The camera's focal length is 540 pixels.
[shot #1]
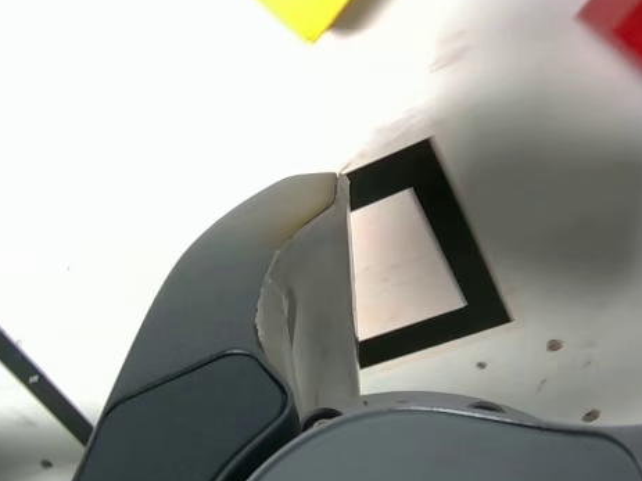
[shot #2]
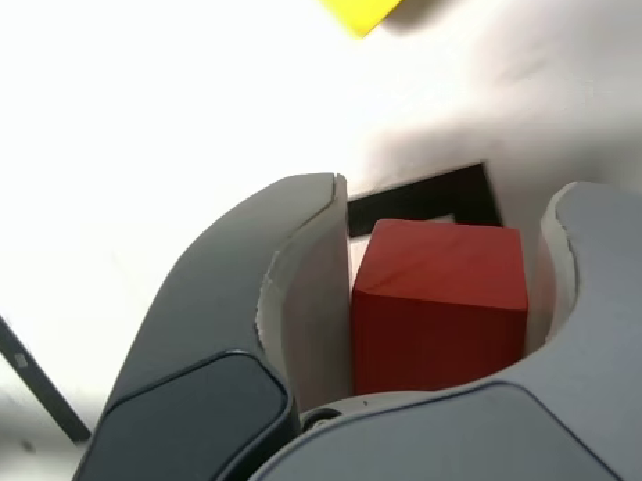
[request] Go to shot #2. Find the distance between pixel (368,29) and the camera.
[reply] Approximately 14.5 centimetres.
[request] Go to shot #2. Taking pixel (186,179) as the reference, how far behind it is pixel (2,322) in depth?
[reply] Pixel (2,322) is 7.4 centimetres farther back.
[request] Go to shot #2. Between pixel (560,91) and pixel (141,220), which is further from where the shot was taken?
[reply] Pixel (141,220) is farther.
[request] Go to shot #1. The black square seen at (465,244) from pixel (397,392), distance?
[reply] About 9.1 centimetres apart.
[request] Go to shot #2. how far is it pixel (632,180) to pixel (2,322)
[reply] They're about 31.6 centimetres apart.
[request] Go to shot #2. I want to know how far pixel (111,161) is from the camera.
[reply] Looks like 23.5 centimetres.
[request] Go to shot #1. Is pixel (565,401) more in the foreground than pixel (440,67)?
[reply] No.
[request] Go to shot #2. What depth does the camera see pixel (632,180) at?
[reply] Looks like 18.6 centimetres.
